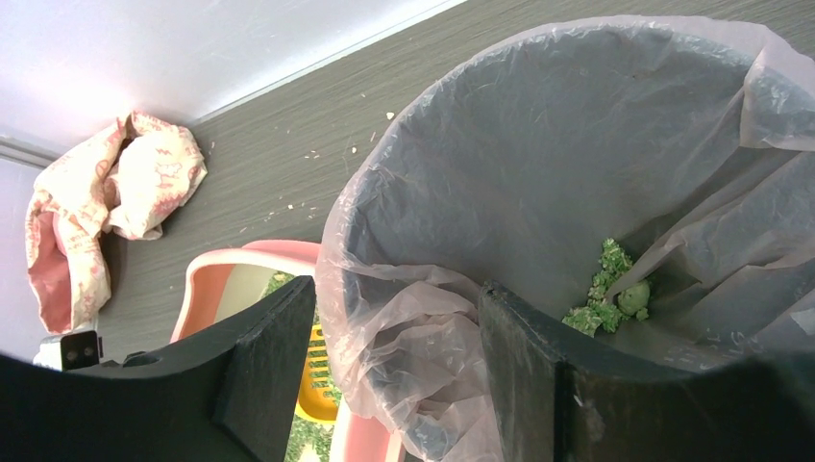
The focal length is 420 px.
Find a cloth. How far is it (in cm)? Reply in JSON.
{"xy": [100, 194], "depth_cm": 64.4}
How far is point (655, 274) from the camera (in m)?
0.338
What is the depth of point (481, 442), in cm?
18.6
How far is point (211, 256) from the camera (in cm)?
43.1
